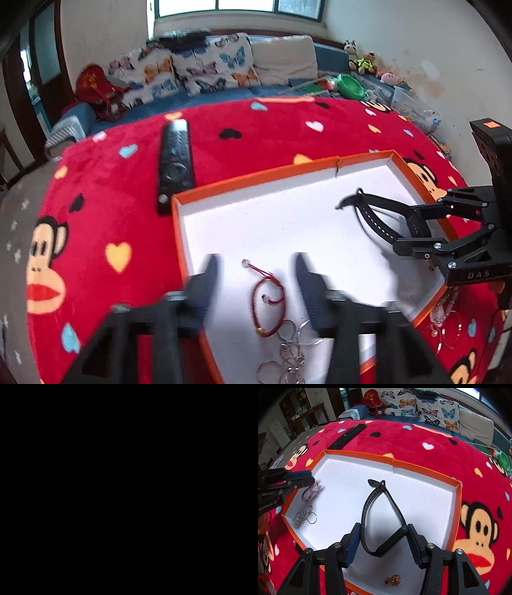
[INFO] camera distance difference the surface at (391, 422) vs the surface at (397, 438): 6 cm
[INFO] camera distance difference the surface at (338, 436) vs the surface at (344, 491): 12 cm
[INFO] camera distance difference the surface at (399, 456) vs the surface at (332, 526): 6 cm
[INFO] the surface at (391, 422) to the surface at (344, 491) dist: 29 cm
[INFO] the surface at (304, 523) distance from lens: 15 cm
